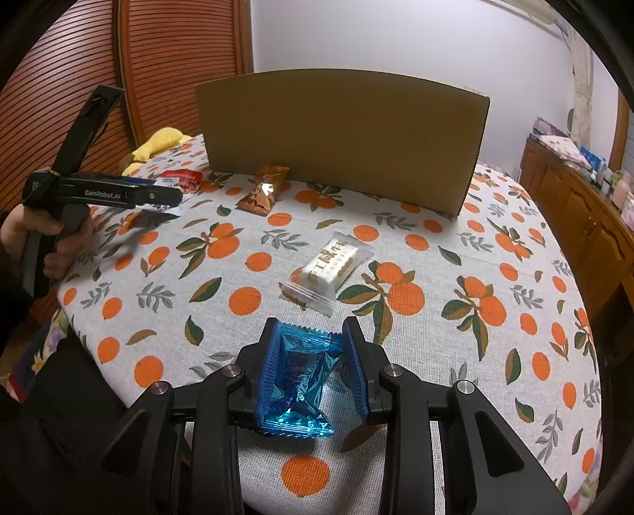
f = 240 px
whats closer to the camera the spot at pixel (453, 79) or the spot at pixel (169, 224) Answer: the spot at pixel (169, 224)
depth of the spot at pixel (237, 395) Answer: approximately 6.8 cm
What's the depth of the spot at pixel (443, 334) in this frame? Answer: approximately 12.3 cm
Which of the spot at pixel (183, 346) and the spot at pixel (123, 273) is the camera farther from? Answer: the spot at pixel (123, 273)
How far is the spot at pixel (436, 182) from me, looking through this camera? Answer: approximately 19.2 cm
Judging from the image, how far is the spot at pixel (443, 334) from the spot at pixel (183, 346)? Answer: approximately 15.1 cm
